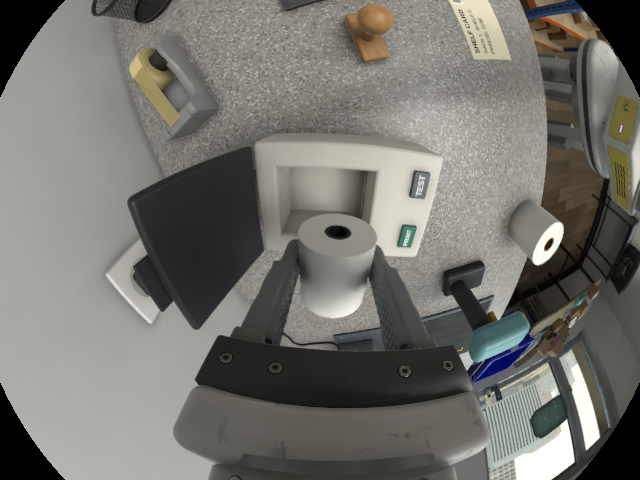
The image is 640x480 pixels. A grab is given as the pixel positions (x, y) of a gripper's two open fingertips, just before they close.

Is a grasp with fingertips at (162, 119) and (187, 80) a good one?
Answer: Yes

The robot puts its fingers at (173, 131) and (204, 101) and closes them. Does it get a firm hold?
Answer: No

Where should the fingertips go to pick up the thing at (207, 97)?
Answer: [[163, 123], [208, 76]]

